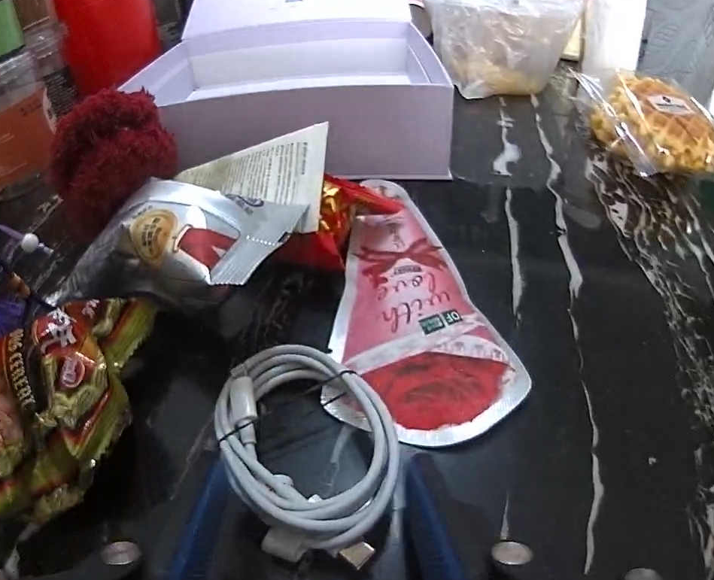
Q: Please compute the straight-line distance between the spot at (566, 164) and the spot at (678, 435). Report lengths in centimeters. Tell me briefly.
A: The Euclidean distance from the spot at (566, 164) to the spot at (678, 435) measures 20.5 centimeters.
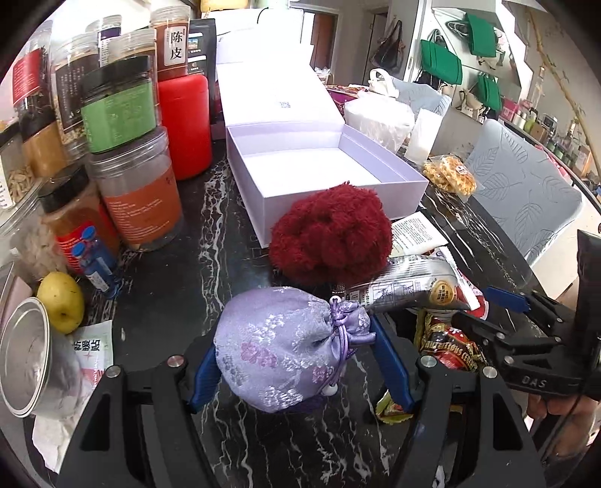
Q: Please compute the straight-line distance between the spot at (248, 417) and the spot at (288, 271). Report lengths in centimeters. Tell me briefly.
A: The Euclidean distance from the spot at (248, 417) to the spot at (288, 271) measures 11.5 centimeters.
